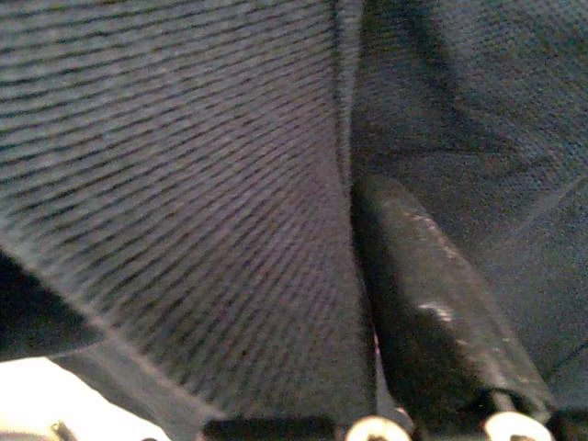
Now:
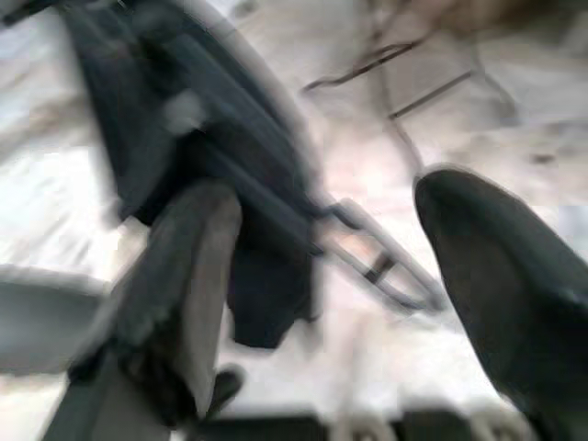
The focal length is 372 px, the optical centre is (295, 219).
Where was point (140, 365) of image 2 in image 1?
on the gripper
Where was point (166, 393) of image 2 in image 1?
on the gripper
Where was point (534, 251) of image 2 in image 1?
on the gripper
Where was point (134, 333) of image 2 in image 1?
on the gripper
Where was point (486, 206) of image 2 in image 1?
on the gripper
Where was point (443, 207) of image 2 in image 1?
on the gripper
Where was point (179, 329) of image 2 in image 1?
on the gripper
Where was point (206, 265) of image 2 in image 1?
on the gripper
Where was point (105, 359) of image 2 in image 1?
on the gripper
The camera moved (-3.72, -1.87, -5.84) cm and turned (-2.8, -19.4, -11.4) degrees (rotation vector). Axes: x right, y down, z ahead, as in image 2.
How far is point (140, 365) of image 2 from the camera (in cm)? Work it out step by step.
Match in image 1: it moves with the camera, so can't triangulate
Depth by eye ≈ 6.3 cm
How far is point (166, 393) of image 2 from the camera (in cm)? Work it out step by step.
Match in image 1: it moves with the camera, so can't triangulate
Depth by eye ≈ 7.0 cm
